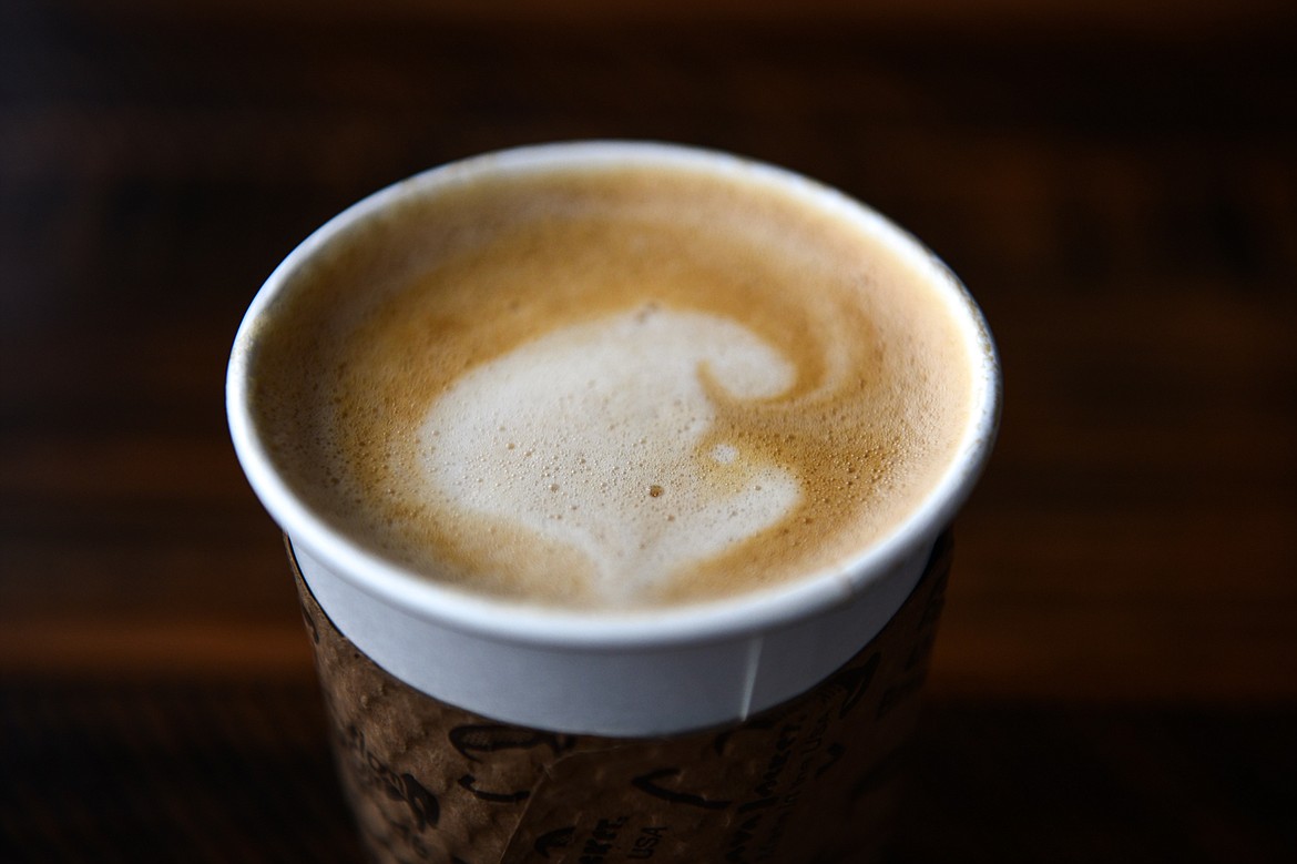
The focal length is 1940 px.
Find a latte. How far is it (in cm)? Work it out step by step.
Position in the image: (612, 385)
Edge pixels: (254, 380), (970, 385)
Size in pixels = sqrt((970 - 254)^2 + (385 - 380)^2) = 716 px
Physical size: about 9.3 cm
Depth = focal length * physical size / size in pixels = 1940 * 9.3 / 716 = 25.2 cm
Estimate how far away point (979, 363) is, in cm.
24.7
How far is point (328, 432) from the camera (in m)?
0.24
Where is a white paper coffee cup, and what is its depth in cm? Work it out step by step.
Position in the image: (611, 644)
Edge pixels: (289, 536), (953, 515)
Size in pixels = sqrt((953 - 289)^2 + (536 - 515)^2) = 664 px
Physical size: about 7.7 cm
Depth = focal length * physical size / size in pixels = 1940 * 7.7 / 664 = 22.5 cm
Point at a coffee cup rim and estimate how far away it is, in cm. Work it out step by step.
Position in the image: (651, 618)
Edge pixels: (236, 441), (993, 430)
Size in pixels = sqrt((993 - 236)^2 + (441 - 430)^2) = 757 px
Physical size: about 8.6 cm
Depth = focal length * physical size / size in pixels = 1940 * 8.6 / 757 = 22.0 cm
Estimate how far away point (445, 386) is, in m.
0.25
